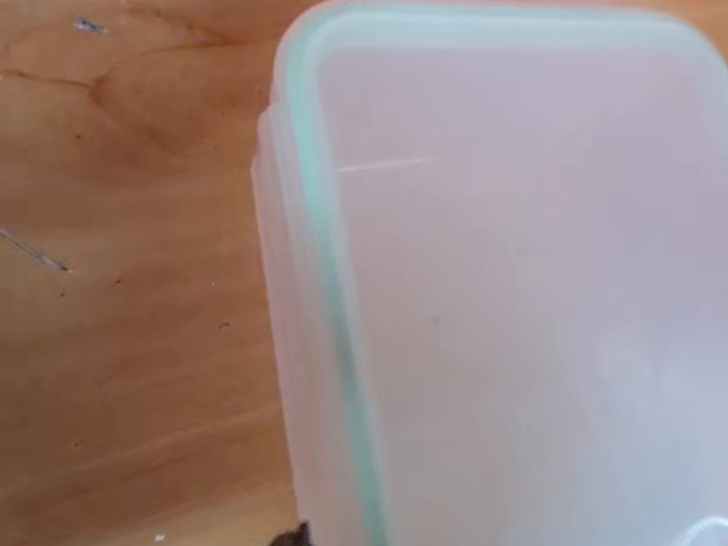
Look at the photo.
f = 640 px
Which sits in front relative to the camera, the spot at (619, 220) or the spot at (174, 197)?
Answer:
the spot at (619, 220)
Say the depth of the spot at (31, 201).
Answer:
199 mm
Is the spot at (179, 243) nearer to the camera than the spot at (316, 168), or the other way round?
Answer:
the spot at (316, 168)
Camera-to-spot at (72, 4) range?
Answer:
218 mm
